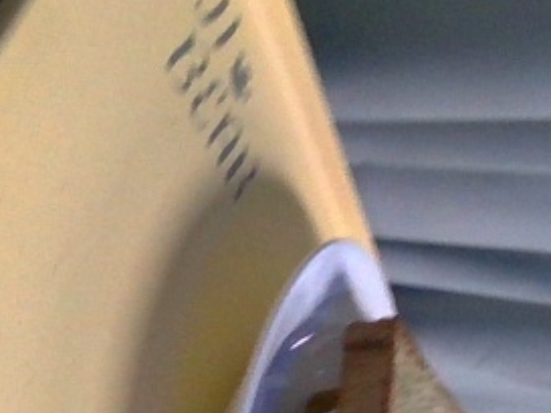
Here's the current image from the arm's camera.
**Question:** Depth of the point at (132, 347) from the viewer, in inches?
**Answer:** 8.7

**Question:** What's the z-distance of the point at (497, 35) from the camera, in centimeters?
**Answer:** 34.1

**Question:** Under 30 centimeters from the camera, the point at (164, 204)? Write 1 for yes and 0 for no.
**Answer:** 1

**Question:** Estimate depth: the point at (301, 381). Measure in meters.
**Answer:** 0.287

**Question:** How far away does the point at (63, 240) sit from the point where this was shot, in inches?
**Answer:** 7.7

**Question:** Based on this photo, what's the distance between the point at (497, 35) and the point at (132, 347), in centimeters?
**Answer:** 20.9

